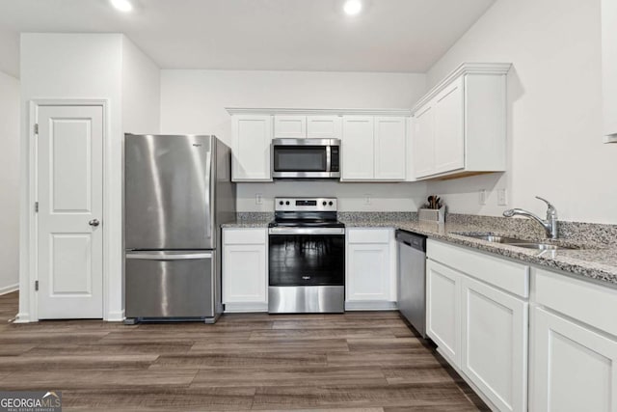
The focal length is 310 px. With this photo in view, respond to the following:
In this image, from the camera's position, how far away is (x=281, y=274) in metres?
3.09

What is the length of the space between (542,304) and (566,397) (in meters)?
0.31

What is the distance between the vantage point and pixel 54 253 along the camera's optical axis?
2.93 metres

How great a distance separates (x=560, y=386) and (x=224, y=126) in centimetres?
364

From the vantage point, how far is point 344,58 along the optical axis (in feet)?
11.2

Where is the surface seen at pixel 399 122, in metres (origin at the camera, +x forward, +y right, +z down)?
(3.45, 1.02, -0.94)

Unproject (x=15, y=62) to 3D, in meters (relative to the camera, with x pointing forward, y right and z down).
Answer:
(3.57, -3.40, -1.67)

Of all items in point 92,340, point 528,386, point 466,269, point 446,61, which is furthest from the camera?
point 446,61

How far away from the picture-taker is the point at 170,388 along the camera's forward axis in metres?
1.89

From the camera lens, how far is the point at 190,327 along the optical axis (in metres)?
2.81

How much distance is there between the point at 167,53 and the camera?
3.32 meters

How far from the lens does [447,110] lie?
2568 mm

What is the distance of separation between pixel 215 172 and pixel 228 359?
1613 millimetres

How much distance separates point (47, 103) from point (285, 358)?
3182 mm

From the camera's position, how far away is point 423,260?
242 cm

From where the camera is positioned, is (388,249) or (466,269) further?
(388,249)

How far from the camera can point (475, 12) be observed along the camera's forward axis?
2.58 m

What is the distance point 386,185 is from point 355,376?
92.4 inches

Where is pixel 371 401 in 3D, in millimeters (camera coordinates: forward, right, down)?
(1752, 360, 1116)

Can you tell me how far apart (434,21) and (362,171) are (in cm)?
153

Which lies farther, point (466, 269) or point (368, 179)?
point (368, 179)

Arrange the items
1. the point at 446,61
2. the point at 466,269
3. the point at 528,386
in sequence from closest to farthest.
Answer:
the point at 528,386 → the point at 466,269 → the point at 446,61

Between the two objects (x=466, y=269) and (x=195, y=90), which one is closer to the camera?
(x=466, y=269)
